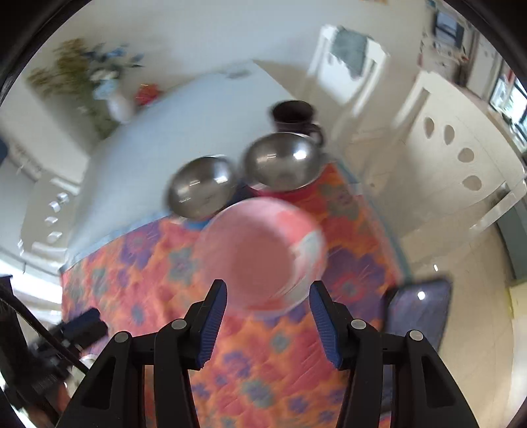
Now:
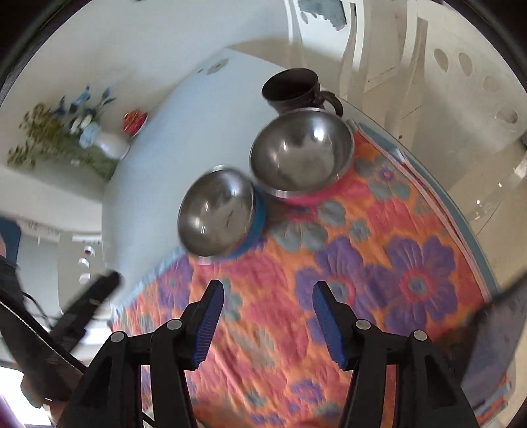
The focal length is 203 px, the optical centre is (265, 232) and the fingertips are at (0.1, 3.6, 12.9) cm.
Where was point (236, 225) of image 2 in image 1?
[215, 204]
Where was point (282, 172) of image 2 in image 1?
[262, 175]
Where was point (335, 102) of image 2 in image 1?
[322, 135]
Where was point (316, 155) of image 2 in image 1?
[292, 170]
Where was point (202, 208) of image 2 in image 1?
[193, 182]
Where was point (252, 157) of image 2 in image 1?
[246, 156]
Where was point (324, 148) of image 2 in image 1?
[300, 167]
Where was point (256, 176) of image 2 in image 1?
[245, 171]
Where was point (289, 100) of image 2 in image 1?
[287, 123]
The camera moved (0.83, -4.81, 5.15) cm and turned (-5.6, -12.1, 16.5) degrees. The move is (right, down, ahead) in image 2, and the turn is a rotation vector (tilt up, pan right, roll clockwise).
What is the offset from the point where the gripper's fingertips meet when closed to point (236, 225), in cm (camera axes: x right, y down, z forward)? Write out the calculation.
Same point in image 1: (215, 204)
Lens distortion: small
Corrected for the turn = (215, 204) rotated by (5.6, 12.1, -16.5) degrees = (249, 194)
Disparity in y = 194 - 225 = -31 px
Pixels from centre = 194 - 232 = -38 px
Depth = (focal length × move down - pixels from centre × move ahead) / disparity = (203 × (-4.81) - (-38) × 5.15) / (-31) = (-976.43 - (-195.7)) / (-31) = -780.73 / (-31) = 25.2 cm
Right of the camera = (x - centre x) × depth / focal length = (236 - 265) × 25.2 / 203 = -3.6 cm
Down from the camera = (y - centre y) × depth / focal length = (225 - 232) × 25.2 / 203 = -0.9 cm
Offset = (right, down, depth) - fingertips = (-3.6, -0.9, 25.2) - (0.1, 3.6, 12.9) = (-3.7, -4.5, 12.3) cm
Would closing now pinch that exact spot? no
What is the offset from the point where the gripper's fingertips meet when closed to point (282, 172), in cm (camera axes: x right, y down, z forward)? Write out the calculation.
Same point in image 1: (262, 175)
Lens distortion: small
Corrected for the turn = (262, 175) rotated by (5.6, 12.1, -16.5) degrees = (285, 149)
Disparity in y = 149 - 172 = -23 px
Pixels from centre = 149 - 232 = -83 px
Depth = (focal length × move down - pixels from centre × move ahead) / disparity = (203 × (-4.81) - (-83) × 5.15) / (-23) = (-976.43 - (-427.45)) / (-23) = -548.98 / (-23) = 23.9 cm
Right of the camera ≈ 2.1 cm
Down from the camera ≈ -7.3 cm
Offset = (right, down, depth) - fingertips = (2.1, -7.3, 23.9) - (0.1, 3.6, 12.9) = (2.0, -10.9, 11.0) cm
Would closing now pinch that exact spot? no
